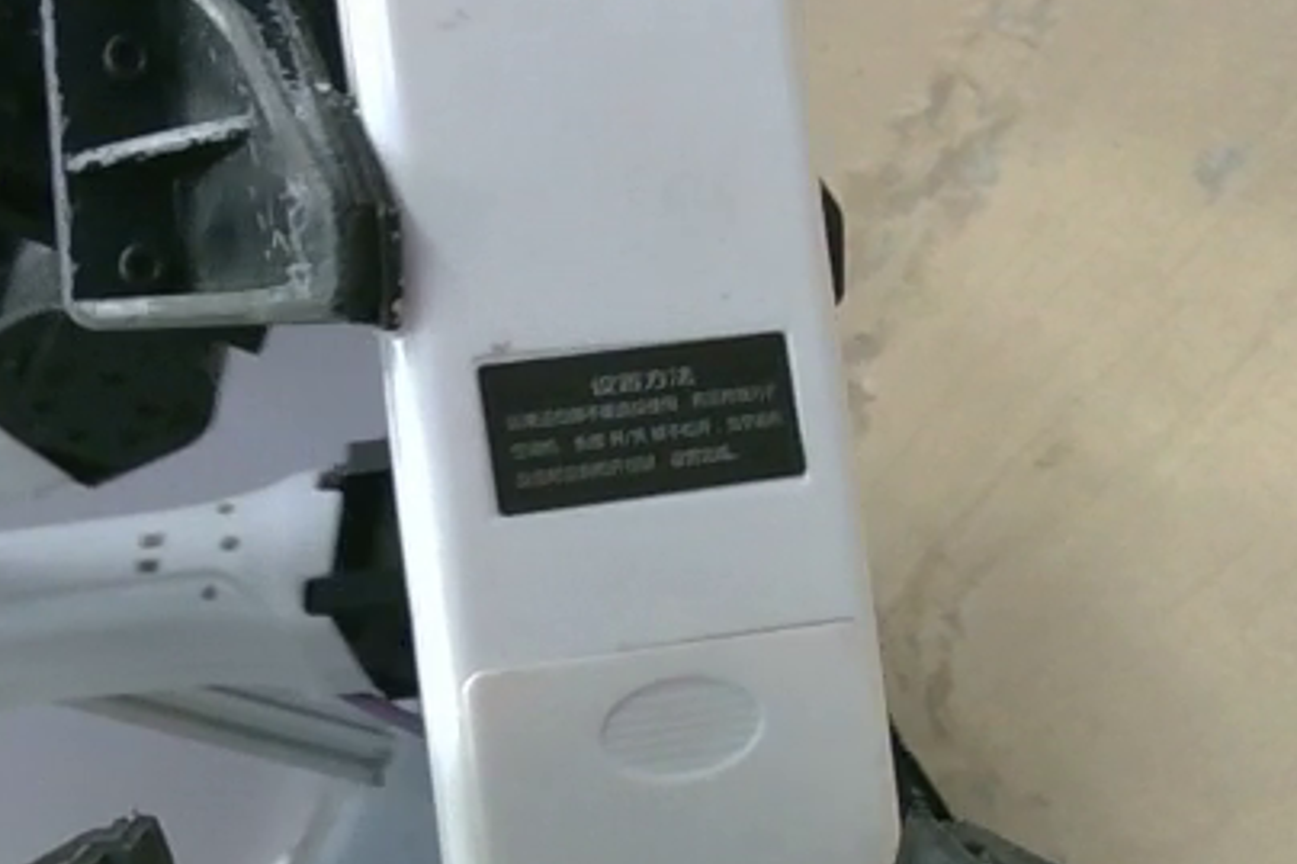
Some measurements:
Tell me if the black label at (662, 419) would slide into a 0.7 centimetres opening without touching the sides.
No.
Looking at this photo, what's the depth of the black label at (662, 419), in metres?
Roughly 0.162 metres.
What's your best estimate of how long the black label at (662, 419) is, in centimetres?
Roughly 3.7 centimetres.
